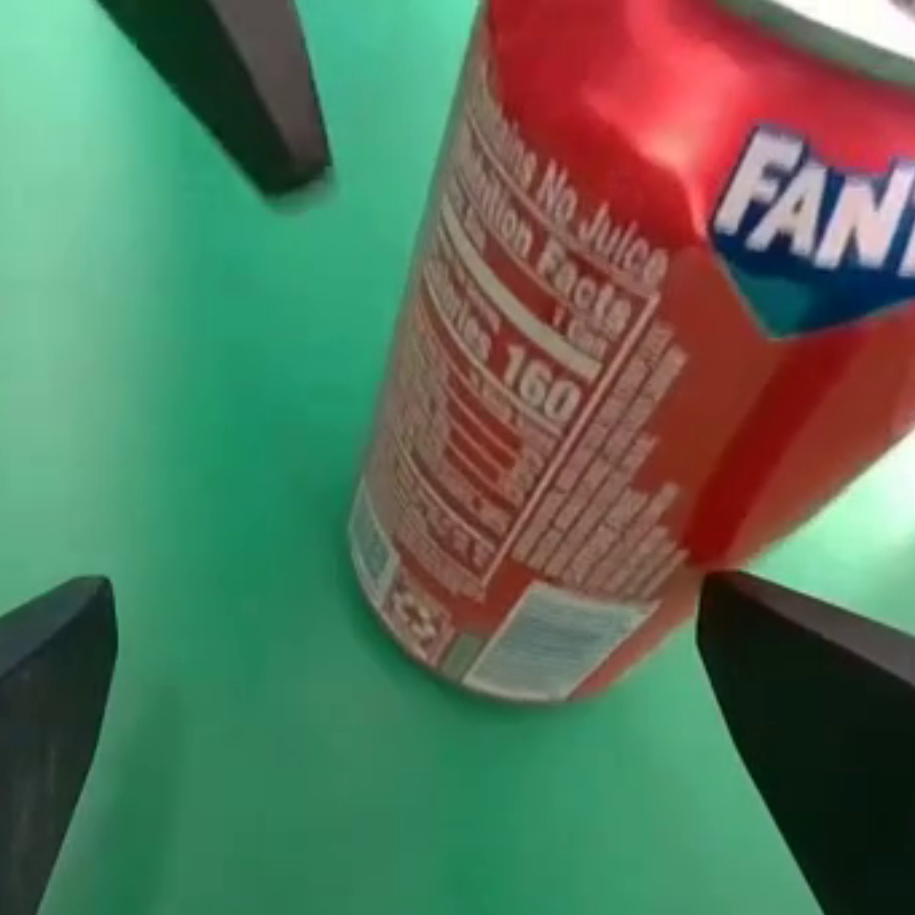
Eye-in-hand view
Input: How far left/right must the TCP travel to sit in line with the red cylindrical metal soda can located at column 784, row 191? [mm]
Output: From here, 24 millimetres right.
